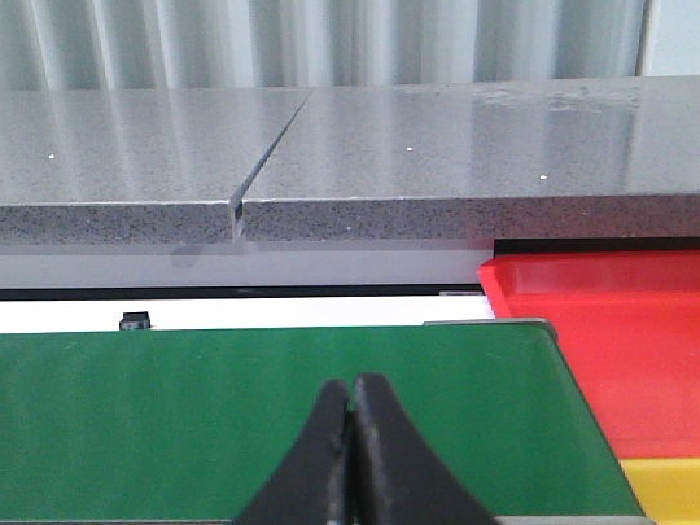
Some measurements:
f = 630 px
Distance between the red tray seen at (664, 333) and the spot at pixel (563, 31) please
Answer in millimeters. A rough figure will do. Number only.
640
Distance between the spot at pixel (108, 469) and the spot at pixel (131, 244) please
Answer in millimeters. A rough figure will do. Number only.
299
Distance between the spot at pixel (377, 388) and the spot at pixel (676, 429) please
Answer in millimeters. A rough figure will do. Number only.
340
